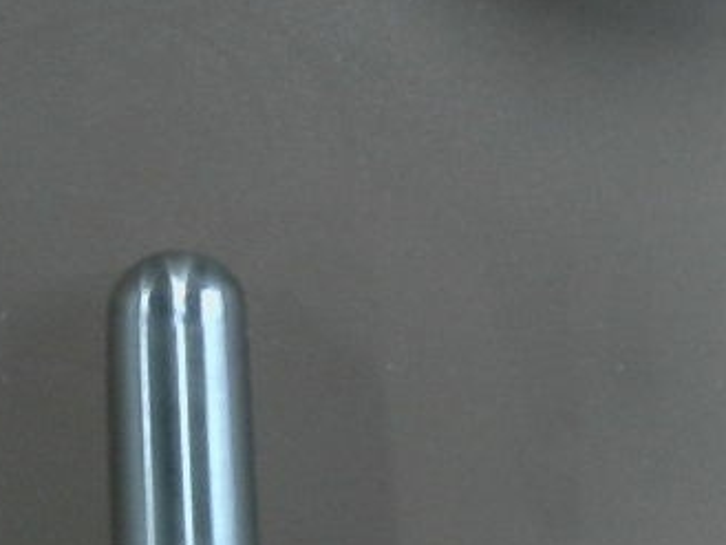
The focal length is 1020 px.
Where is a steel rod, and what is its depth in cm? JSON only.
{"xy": [182, 513], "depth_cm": 17.0}
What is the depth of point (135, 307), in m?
0.176
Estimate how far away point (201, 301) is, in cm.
17.8
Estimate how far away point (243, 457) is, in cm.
17.9
